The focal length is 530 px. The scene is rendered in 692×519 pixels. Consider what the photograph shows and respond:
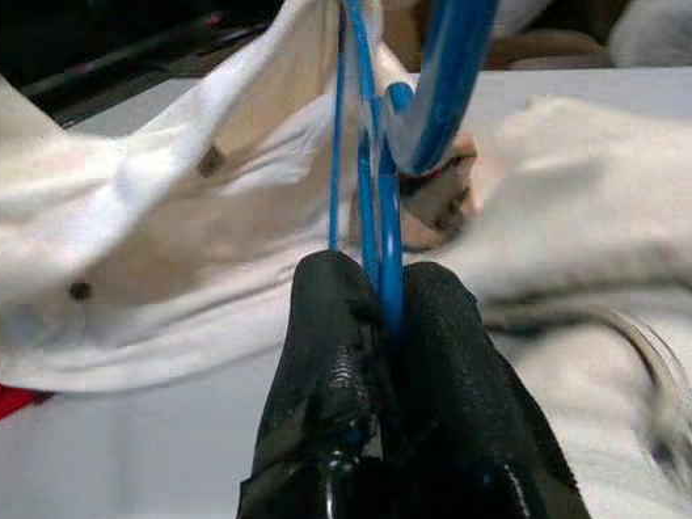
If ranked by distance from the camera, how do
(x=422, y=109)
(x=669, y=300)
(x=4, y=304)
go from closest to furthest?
1. (x=422, y=109)
2. (x=669, y=300)
3. (x=4, y=304)

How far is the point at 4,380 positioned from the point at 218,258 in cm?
13.3

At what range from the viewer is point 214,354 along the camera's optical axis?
299 millimetres

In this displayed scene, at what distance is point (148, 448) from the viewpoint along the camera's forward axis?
0.26m

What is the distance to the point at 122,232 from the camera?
23.8cm

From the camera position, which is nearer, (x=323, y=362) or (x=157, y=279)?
(x=323, y=362)

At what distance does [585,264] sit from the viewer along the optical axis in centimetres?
20.8

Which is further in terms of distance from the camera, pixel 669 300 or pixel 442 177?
pixel 442 177

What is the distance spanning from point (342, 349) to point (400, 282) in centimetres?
2.4

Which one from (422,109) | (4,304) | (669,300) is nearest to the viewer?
(422,109)

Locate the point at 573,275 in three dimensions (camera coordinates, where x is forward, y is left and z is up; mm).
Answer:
(213, -91, -6)

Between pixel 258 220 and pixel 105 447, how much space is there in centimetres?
13.9

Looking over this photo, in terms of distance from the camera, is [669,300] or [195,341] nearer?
[669,300]

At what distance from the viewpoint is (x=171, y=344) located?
11.82 inches

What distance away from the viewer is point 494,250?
0.774 feet

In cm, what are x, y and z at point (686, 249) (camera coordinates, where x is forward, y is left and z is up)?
(18.9, -12.1, 0.4)

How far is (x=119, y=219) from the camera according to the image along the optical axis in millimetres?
236

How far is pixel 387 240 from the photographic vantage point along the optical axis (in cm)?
9.3

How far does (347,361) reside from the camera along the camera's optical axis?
64mm

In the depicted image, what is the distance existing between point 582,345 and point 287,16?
0.16 metres

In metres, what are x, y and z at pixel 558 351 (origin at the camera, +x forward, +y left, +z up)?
(0.198, -0.078, -0.034)

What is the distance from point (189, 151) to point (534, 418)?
0.623ft

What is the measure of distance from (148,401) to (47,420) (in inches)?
2.29
